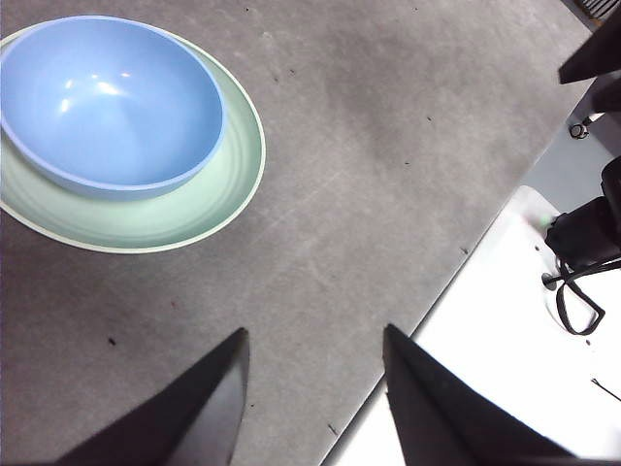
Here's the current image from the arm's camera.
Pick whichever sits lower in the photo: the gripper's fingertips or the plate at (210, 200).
The gripper's fingertips are lower in the photo.
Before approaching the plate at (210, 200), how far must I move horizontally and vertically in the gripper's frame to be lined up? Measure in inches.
The gripper should go 3.2 in left and 0.9 in down.
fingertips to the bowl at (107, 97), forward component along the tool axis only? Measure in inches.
Around 9.6 in forward.
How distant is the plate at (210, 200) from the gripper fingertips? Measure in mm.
It's 231 mm.
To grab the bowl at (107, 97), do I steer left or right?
Left.
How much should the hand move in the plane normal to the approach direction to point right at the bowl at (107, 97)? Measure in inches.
To center the bowl at (107, 97) on the tool axis, the gripper moves 6.3 in left and 2.0 in up.
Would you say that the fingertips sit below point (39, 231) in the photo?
Yes.
